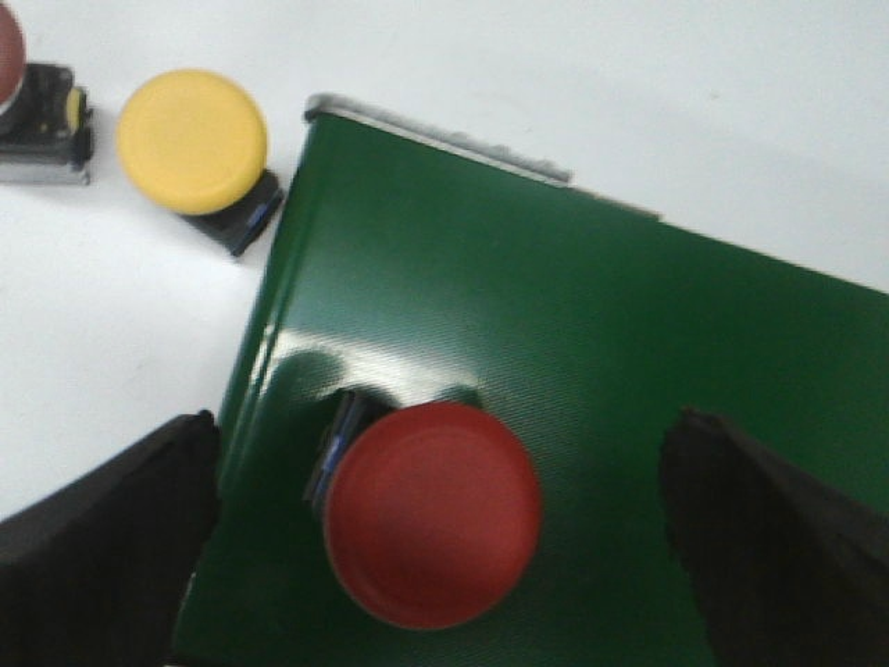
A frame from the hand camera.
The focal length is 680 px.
Centering the claw on the yellow button near (189, 128) means moving it 6.7 centimetres to the left and 5.1 centimetres up.
In tool coordinates, the vertical delta from the gripper's pointing axis to the red button near (434, 513) is 1.0 centimetres down.
In the pointing direction, the distance still to close between the jaws and the yellow button near (189, 128) is 9.2 centimetres.
The approach-axis offset between the TCP and the red button near (434, 513) is 0.9 centimetres.
